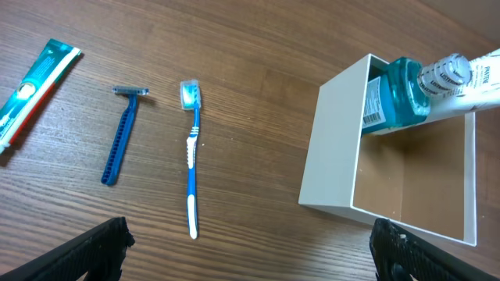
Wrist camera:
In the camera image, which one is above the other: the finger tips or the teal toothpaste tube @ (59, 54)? the teal toothpaste tube @ (59, 54)
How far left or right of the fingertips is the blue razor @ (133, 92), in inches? 5.2 in left
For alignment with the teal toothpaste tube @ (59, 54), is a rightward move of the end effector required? no
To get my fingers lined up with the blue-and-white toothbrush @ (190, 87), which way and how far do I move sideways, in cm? 7.3 cm left
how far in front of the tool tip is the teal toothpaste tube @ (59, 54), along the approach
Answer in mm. around 217 mm
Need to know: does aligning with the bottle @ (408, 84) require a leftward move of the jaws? no
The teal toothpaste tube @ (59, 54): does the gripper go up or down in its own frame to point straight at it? up
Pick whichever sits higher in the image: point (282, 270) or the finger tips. the finger tips
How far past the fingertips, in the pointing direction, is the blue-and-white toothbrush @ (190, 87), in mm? around 237 mm
